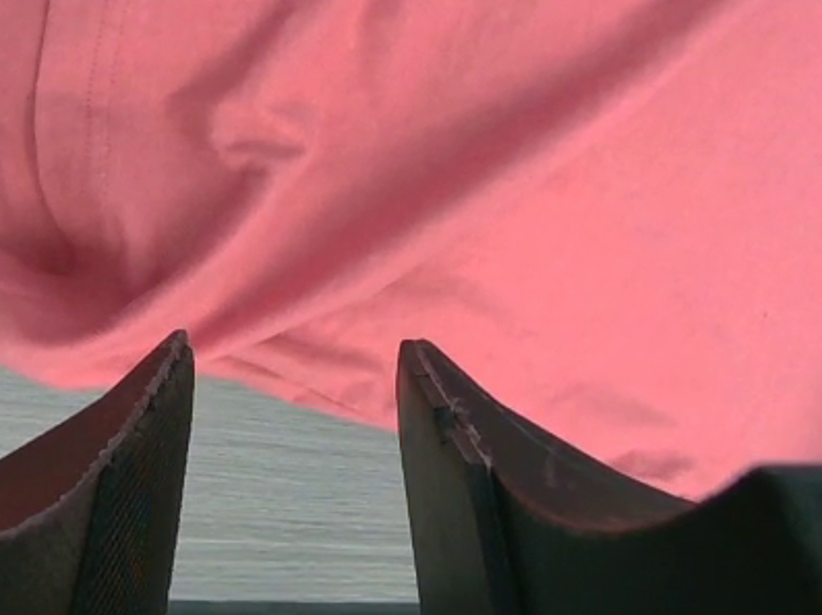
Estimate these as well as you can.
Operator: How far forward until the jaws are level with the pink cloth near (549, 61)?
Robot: 16.1 cm.
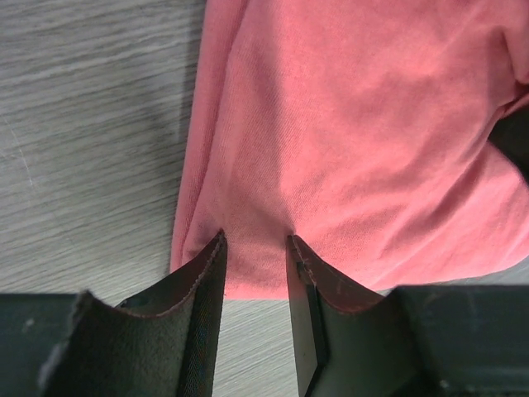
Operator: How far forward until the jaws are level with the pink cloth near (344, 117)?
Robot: 2.8 cm.
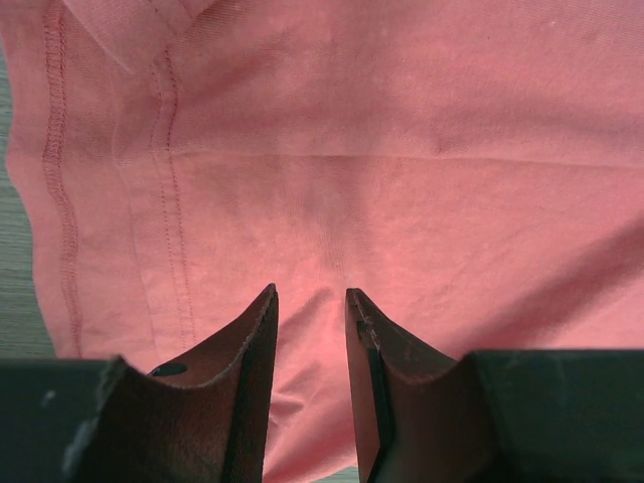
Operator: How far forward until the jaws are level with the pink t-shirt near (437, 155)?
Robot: 5.4 cm.
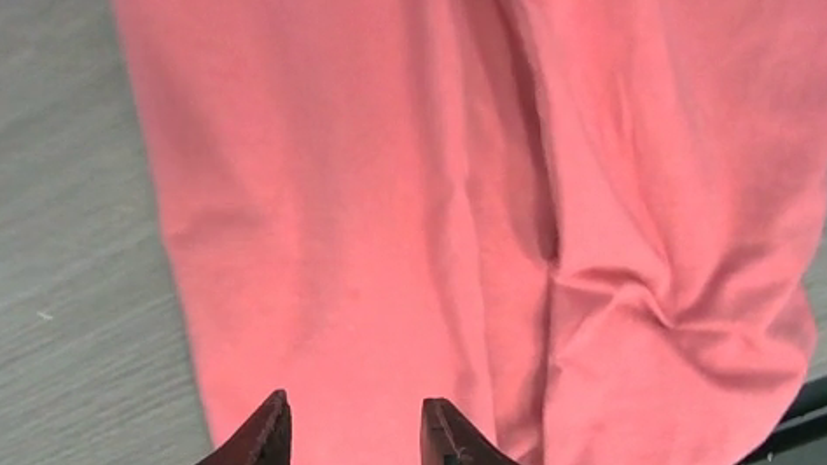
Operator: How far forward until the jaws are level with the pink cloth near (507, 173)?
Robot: 10.2 cm.
